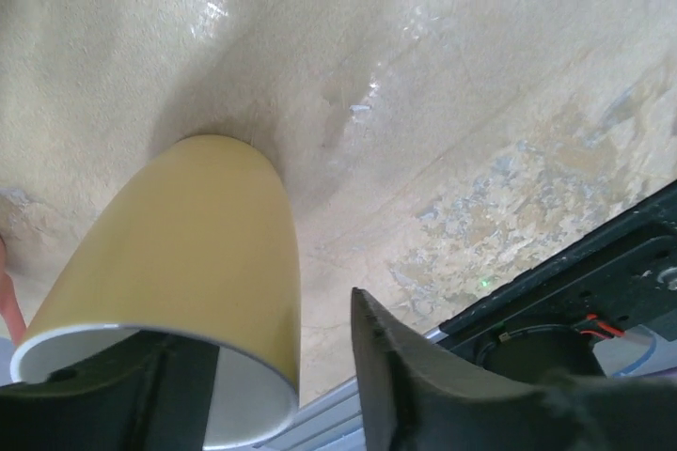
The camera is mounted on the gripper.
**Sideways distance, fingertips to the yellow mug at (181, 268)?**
I'd say 0.025 metres left.

